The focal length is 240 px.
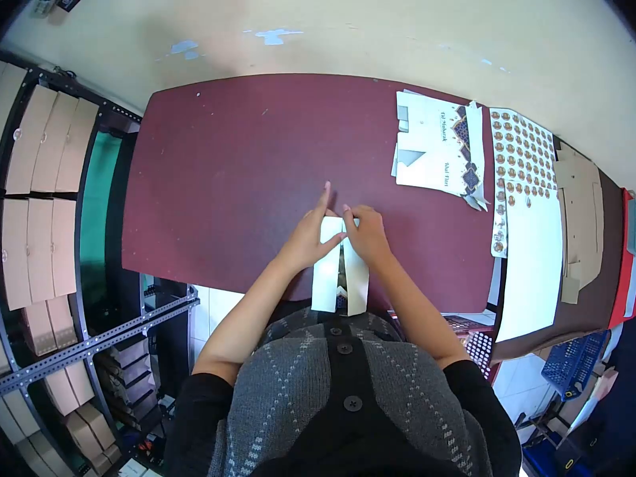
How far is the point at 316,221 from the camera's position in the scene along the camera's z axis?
43.2cm

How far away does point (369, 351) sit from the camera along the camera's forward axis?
27.6 centimetres

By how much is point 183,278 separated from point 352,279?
49.6cm

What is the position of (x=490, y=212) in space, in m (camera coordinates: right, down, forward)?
(0.491, -0.076, 0.564)

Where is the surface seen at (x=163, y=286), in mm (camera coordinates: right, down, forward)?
(-979, 297, 1298)

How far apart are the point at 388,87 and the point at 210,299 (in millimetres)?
1459

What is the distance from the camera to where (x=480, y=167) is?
0.553 metres

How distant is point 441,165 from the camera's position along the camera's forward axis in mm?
561

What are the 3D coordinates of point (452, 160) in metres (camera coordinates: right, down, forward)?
(0.358, -0.209, 0.558)

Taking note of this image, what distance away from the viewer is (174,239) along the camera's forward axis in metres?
0.627

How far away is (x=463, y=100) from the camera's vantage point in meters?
0.557

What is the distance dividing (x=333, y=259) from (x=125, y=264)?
2.342 ft

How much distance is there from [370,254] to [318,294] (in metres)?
0.128

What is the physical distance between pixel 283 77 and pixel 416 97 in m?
0.386

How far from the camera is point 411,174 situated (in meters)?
0.576

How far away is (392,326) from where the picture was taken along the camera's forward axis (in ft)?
1.585

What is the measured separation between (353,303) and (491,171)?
551 mm

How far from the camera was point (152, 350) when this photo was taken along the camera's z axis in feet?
4.605
